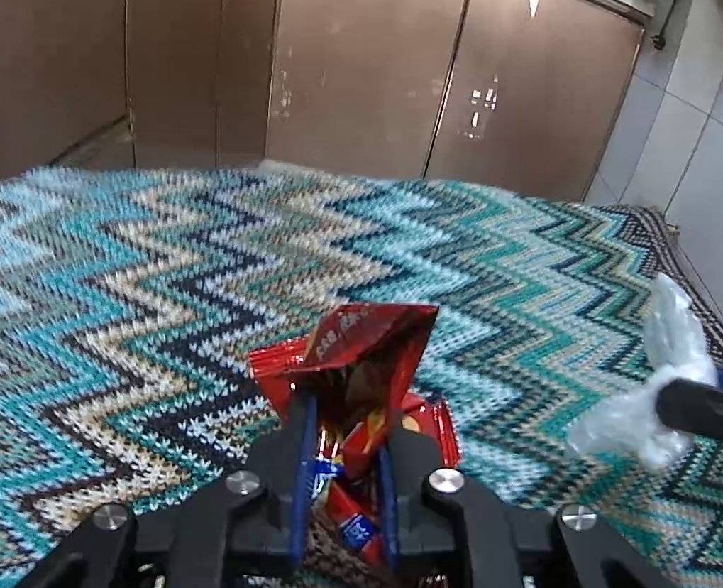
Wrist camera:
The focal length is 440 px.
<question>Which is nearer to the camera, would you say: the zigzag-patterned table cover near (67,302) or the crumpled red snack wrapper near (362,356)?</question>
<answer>The crumpled red snack wrapper</answer>
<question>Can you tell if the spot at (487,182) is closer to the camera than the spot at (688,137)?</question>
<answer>No</answer>
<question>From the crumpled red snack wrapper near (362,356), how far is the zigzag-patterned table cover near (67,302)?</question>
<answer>7.1 in</answer>
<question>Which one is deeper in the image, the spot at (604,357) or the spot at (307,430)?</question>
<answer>The spot at (604,357)</answer>
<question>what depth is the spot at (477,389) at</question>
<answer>7.9 in</answer>
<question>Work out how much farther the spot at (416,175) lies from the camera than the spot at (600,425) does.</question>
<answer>39.3 in</answer>
